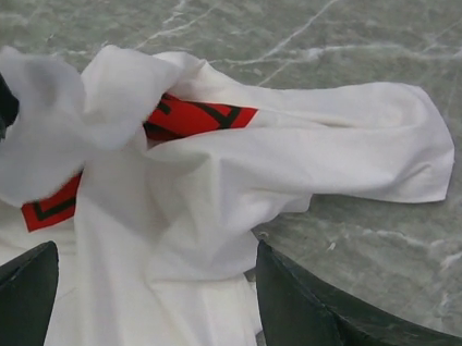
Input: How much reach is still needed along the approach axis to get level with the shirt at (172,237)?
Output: 0.095 meters
